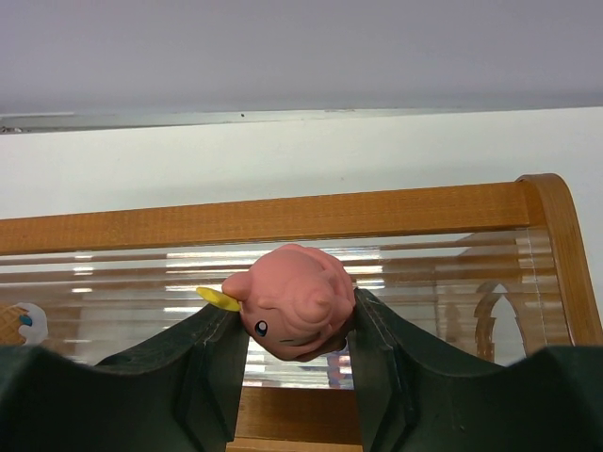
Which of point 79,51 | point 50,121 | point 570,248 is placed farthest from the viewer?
point 50,121

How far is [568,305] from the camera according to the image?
0.426 feet

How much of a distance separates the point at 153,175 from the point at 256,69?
0.704ft

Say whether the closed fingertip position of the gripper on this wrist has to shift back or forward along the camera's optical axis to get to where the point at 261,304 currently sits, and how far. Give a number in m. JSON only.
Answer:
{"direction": "back", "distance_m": 0.044}

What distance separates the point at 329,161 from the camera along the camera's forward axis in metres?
0.48

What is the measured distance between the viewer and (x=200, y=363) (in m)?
0.08

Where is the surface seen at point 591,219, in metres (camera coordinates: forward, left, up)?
(0.413, -0.329, 0.006)

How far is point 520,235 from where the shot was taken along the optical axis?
0.15m

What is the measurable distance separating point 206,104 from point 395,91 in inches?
10.46

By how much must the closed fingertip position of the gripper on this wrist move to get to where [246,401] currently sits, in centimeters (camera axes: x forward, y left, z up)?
(0.5, 1.9, -5.5)

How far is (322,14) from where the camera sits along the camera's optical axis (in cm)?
37.0

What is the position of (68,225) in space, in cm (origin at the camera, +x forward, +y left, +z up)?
(19.5, 12.3, 0.0)

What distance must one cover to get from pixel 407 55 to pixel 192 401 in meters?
0.43

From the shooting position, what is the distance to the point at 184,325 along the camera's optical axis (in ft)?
0.30

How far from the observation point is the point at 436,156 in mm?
459

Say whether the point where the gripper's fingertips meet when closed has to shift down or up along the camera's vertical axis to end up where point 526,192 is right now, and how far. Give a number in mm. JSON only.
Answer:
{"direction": "up", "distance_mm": 32}

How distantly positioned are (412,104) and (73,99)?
0.51 metres

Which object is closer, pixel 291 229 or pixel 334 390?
pixel 334 390

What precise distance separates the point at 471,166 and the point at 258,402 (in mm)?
398

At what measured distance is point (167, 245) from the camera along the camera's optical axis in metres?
0.18

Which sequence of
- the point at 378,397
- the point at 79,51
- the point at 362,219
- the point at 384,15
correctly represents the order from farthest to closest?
the point at 79,51
the point at 384,15
the point at 362,219
the point at 378,397

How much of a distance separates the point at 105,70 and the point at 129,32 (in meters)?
0.10

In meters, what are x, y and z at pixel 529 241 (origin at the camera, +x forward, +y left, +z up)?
(0.150, -0.094, -0.007)

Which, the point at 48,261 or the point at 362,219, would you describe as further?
the point at 48,261

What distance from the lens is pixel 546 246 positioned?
0.14 meters

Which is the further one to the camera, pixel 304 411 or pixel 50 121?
pixel 50 121

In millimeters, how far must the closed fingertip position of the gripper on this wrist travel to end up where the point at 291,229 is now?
27
